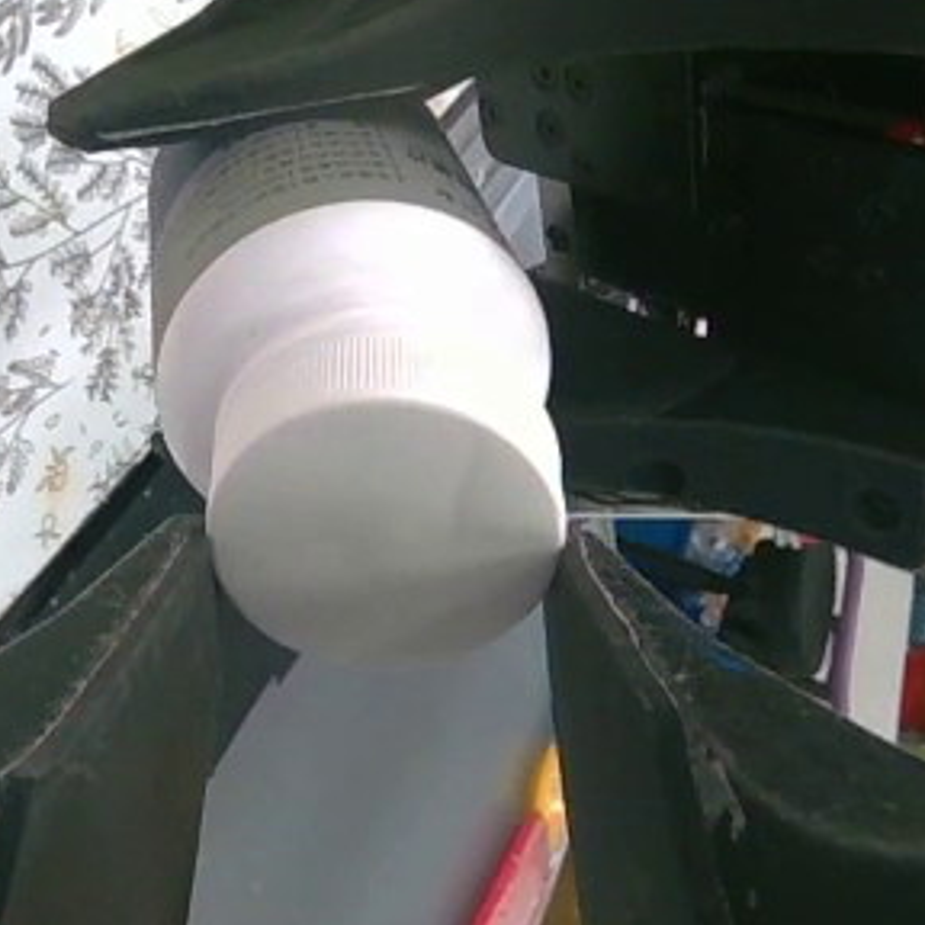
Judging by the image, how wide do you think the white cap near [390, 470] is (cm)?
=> 3.6 cm.
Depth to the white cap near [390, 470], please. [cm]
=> 13.0 cm.
